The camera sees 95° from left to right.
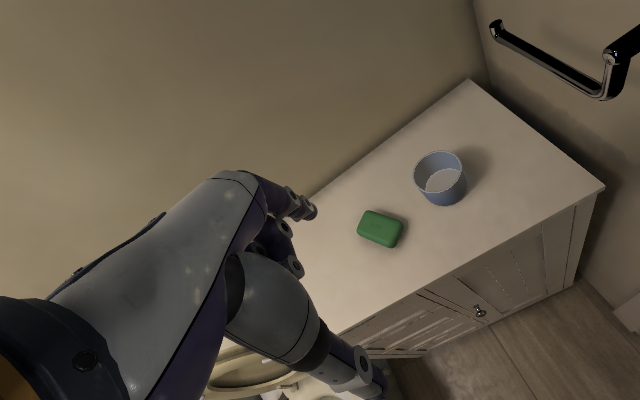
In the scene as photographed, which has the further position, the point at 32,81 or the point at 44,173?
the point at 44,173

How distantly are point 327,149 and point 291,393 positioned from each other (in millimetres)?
863

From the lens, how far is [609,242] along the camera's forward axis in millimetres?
621

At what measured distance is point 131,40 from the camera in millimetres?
377

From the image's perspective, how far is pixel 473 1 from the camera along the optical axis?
47.2 cm

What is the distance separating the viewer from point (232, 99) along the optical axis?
18.69 inches

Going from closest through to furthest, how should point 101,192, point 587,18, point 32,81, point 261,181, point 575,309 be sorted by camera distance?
point 261,181 < point 587,18 < point 32,81 < point 101,192 < point 575,309

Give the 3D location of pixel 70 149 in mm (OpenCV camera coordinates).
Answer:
(-384, -78, 455)

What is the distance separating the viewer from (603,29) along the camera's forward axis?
0.30m

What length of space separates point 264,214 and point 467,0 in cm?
53.8

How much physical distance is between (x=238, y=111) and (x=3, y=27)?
0.28 m

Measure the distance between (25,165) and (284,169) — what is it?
16.25 inches

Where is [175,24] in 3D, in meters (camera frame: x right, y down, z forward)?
(-0.185, -0.225, 0.378)

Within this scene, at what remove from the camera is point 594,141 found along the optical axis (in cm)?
43.3

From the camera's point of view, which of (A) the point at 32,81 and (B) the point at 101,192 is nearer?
(A) the point at 32,81

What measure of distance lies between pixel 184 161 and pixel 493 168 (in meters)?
0.54

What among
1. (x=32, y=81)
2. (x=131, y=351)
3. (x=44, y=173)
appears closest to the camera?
(x=131, y=351)

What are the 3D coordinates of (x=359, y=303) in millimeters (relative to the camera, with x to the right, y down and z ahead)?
(72, 188, 537)

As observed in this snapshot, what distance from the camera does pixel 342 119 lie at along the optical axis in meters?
0.57

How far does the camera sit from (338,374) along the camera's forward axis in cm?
12.5

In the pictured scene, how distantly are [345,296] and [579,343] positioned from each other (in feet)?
2.93

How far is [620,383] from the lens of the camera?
0.85 m

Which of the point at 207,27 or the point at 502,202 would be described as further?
the point at 502,202
